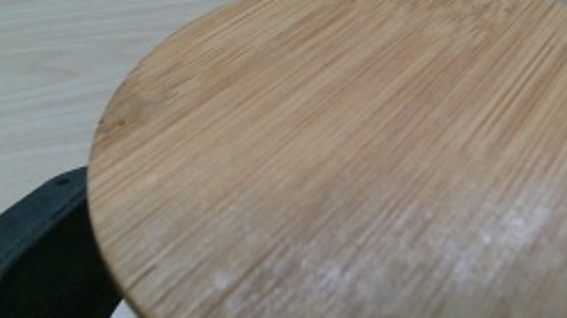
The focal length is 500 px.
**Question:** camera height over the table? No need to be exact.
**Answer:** About 5 in

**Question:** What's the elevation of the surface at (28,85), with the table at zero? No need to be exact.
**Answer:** About 0 in

